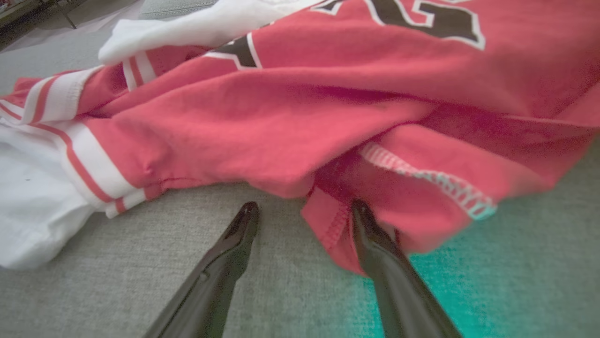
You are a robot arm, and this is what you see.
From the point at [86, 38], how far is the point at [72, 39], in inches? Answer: 4.6 in or so.
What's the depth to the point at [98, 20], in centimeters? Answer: It's roughly 150.9 cm from the lens.
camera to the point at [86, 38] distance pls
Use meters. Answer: Looks like 1.336 m.
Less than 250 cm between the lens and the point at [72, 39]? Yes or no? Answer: Yes.
